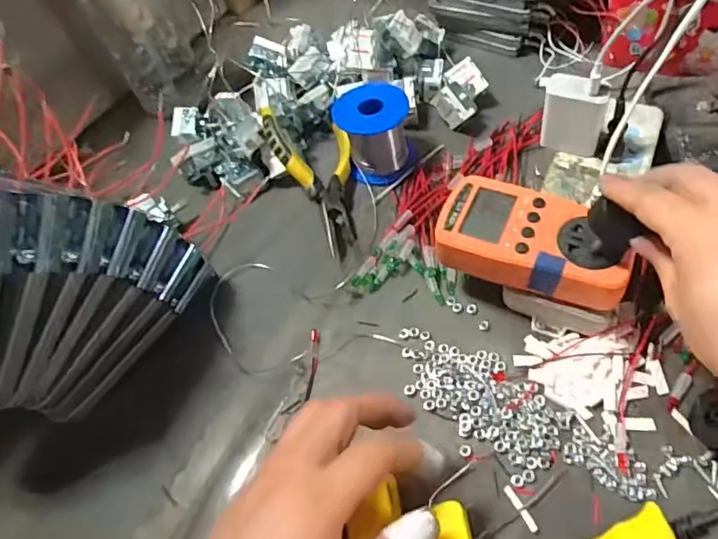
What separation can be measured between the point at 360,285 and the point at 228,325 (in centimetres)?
10.6

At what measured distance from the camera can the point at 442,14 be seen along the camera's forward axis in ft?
1.904

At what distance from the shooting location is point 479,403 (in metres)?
0.343

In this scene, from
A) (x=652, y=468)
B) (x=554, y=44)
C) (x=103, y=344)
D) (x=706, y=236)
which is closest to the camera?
(x=706, y=236)

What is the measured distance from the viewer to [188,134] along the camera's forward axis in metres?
0.533

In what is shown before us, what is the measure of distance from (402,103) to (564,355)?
252 millimetres

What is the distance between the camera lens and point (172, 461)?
1.243ft

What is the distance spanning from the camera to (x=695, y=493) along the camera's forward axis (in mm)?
294

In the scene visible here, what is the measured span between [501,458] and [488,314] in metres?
0.098

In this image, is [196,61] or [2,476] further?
[196,61]

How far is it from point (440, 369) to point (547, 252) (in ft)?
0.359

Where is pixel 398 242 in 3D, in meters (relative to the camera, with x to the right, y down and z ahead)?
(0.033, -0.022, 0.419)

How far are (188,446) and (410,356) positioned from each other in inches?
6.26

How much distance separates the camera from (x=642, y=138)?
1.348 feet

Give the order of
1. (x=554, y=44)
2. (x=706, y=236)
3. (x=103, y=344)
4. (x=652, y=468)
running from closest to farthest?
(x=706, y=236)
(x=652, y=468)
(x=103, y=344)
(x=554, y=44)

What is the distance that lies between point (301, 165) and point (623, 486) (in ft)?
1.096

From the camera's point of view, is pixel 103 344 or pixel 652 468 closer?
pixel 652 468

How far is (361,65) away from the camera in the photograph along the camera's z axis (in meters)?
0.509

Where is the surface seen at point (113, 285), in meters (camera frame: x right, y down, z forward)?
(-0.158, 0.008, 0.369)

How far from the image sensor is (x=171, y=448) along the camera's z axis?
0.388m

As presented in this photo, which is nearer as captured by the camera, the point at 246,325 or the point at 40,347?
the point at 40,347

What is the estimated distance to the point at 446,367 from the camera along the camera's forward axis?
1.195 ft

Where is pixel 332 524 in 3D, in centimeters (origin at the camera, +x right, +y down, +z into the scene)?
(-0.9, 10.7, 23.7)
